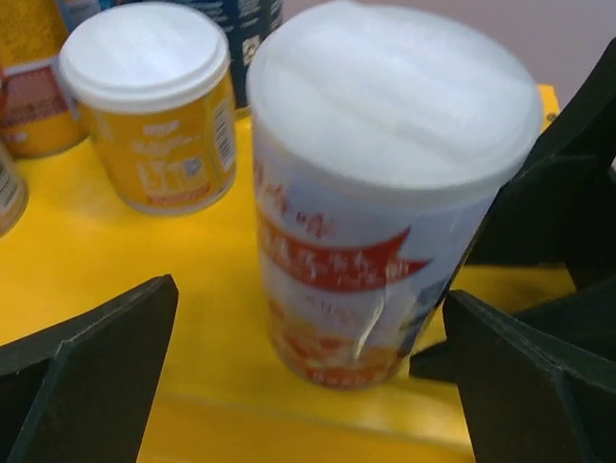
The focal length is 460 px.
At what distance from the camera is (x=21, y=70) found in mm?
211

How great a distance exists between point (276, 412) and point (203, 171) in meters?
0.109

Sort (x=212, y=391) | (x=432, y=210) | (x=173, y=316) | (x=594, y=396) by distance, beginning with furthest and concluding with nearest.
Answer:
(x=212, y=391)
(x=173, y=316)
(x=432, y=210)
(x=594, y=396)

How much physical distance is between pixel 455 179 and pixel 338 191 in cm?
2.2

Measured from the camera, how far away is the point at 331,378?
0.170 metres

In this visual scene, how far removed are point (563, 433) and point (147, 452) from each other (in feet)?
0.966

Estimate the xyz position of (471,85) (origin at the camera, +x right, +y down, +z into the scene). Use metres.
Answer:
(0.037, -0.033, 0.103)

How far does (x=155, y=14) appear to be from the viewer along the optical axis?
19.7 cm

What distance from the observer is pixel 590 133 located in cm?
16.8

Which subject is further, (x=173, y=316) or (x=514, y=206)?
(x=514, y=206)

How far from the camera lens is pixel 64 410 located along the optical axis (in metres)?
0.084

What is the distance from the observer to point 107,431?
10.2 centimetres

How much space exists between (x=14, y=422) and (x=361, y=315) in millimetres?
85

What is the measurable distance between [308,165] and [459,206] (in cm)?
3.2

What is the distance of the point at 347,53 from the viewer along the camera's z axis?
0.106 metres

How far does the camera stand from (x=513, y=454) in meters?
0.096

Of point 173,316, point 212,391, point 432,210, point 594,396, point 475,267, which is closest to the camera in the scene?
point 594,396

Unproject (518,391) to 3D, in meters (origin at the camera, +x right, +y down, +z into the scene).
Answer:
(0.044, 0.033, 0.095)

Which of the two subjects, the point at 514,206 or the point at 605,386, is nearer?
the point at 605,386

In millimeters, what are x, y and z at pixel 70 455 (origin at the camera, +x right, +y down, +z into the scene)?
(-45, 42, 86)

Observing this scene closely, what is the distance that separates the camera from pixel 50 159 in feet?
0.803

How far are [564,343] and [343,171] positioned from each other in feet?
0.198

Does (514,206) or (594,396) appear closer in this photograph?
(594,396)
